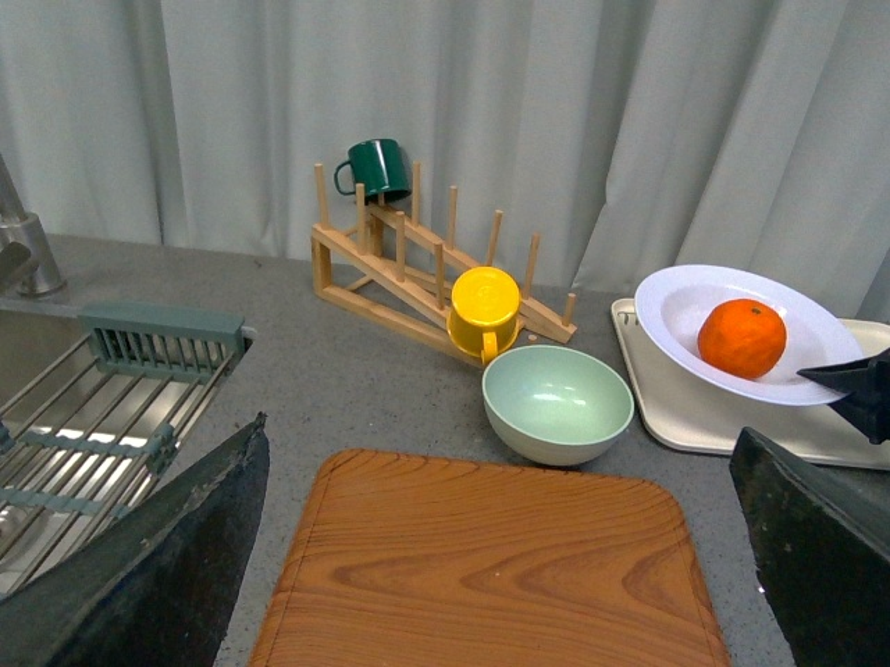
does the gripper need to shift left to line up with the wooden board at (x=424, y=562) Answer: Yes
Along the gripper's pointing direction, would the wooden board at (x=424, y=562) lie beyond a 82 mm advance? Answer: Yes
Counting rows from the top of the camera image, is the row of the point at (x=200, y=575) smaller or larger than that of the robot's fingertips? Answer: Larger
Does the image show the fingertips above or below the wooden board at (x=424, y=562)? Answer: Above
